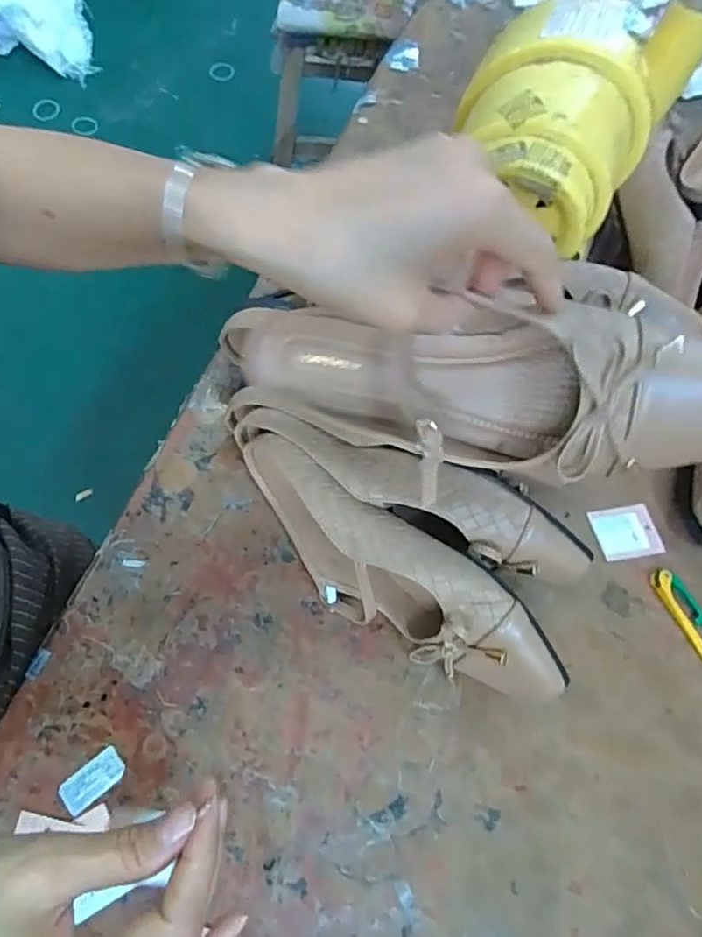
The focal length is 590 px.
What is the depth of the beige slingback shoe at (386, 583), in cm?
39.3
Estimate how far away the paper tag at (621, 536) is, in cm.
46.0
